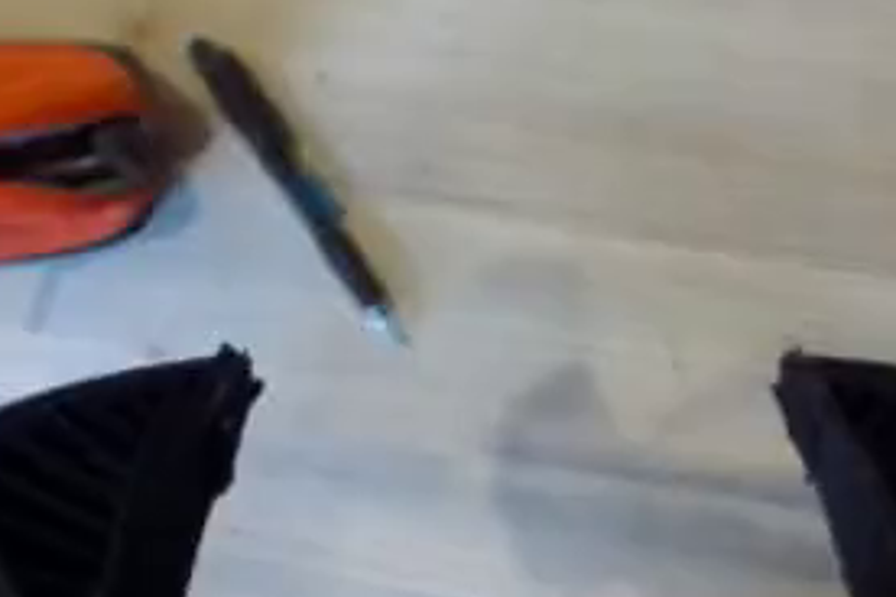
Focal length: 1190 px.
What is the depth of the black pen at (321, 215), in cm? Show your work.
Real span ≈ 14.6 cm
Edges: (202, 40), (408, 343)
Span in the image = sqrt((408 - 202)^2 + (343 - 40)^2) = 366 px
Depth = focal length * real span / span in the image = 1190 * 14.6 / 366 = 47.5 cm
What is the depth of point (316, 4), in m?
0.474
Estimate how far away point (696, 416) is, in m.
0.441
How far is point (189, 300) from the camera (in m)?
0.471
